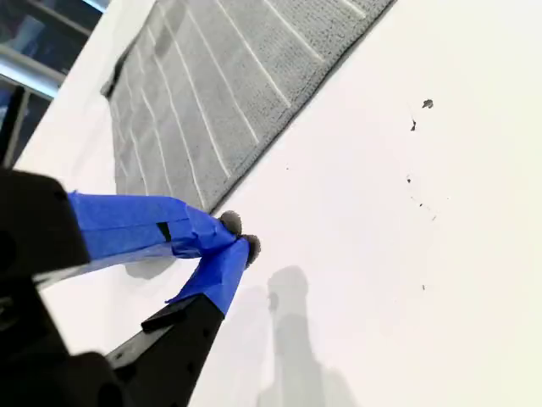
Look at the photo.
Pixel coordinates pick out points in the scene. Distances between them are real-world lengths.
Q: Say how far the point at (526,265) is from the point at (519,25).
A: 0.072 metres
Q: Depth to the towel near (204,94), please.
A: 0.264 metres
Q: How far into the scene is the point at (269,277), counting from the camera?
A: 0.168 metres
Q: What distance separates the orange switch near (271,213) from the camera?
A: Orange switch not visible
